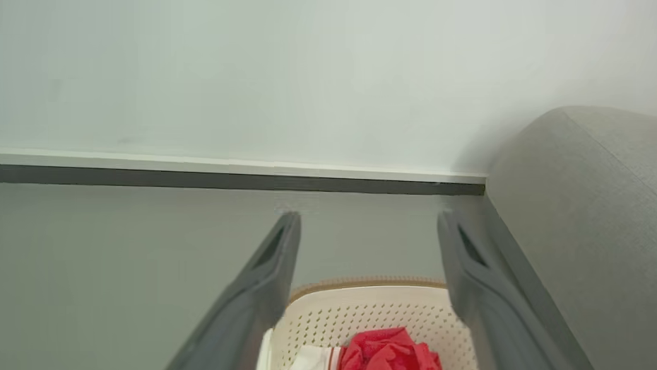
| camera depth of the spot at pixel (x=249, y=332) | 7.5 centimeters. |
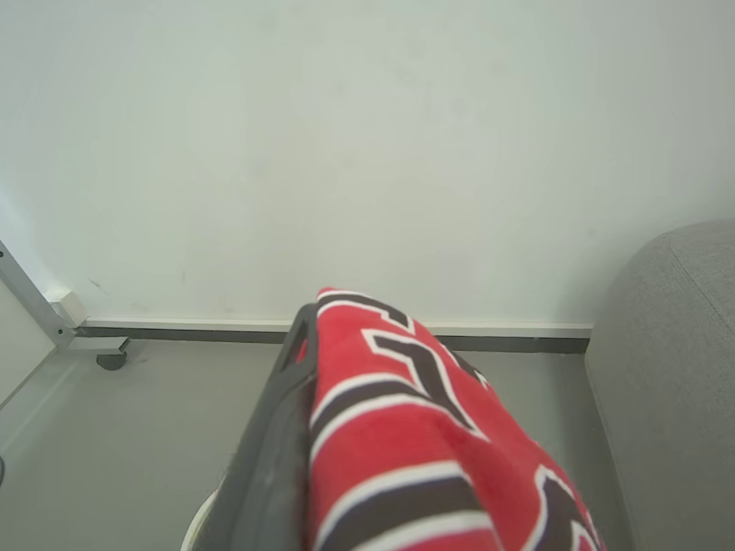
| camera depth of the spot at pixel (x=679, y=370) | 34.5 centimeters. |
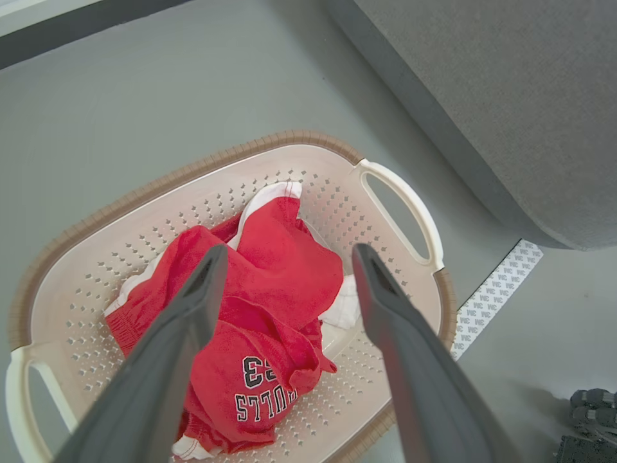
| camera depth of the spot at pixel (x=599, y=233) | 32.5 centimeters. |
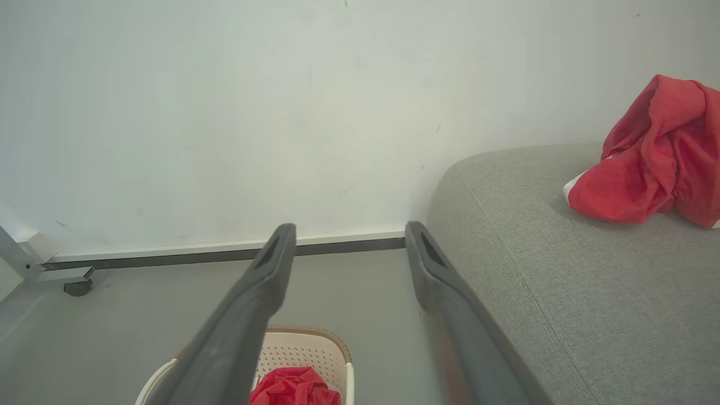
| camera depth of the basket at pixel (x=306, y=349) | 50.1 centimeters. |
